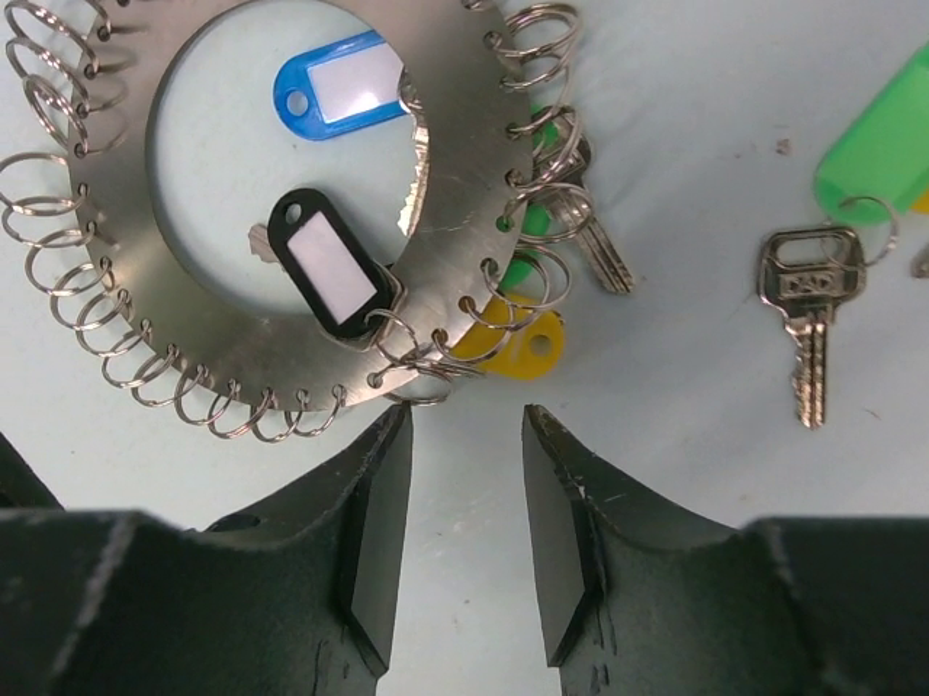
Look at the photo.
Which lies at a greater distance from the gripper's fingertips, the blue tag or the yellow key at (530, 355)?
A) the blue tag
B) the yellow key
A

On the image's horizontal axis, does the blue tag fall left or right of the green key at (878, 160)?
A) left
B) right
A

what's the camera-frame offset from the metal key at (807, 293) to the blue tag at (334, 90) (left/right, up/down, forward/back)?
A) 4.9 inches left, 2.2 inches down and 0.3 inches forward
B) 4.9 inches right, 2.2 inches up and 0.3 inches forward
C) 4.9 inches left, 2.2 inches up and 0.3 inches forward
D) 4.9 inches right, 2.2 inches down and 0.3 inches forward
C

Moving the green key at (878, 160) toward the metal key at (807, 293): up or down, as seen in the picture?
A) up
B) down
B

